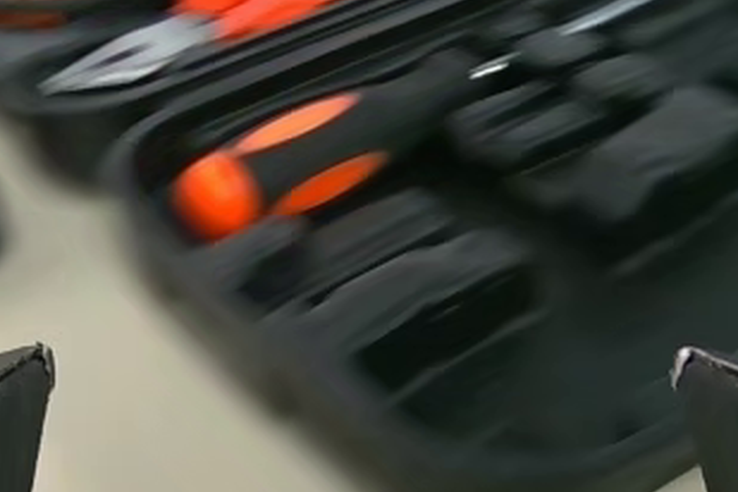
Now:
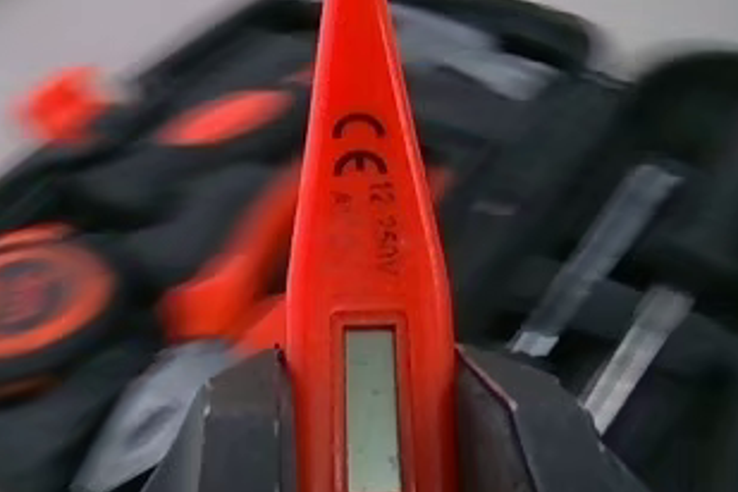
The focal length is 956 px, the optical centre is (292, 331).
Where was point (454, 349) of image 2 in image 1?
on the gripper
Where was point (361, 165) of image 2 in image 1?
moved
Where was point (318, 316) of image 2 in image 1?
moved
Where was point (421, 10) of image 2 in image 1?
out of view
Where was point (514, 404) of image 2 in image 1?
on the gripper
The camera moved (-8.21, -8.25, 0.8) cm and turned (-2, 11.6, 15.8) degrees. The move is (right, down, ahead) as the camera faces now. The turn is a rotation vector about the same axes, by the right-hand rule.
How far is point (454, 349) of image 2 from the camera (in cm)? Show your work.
Same point in image 1: it moves with the camera, so can't triangulate
Depth ≈ 9.5 cm
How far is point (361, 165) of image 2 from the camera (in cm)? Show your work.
Same point in image 1: it moved, so can't triangulate
Depth ≈ 9.9 cm
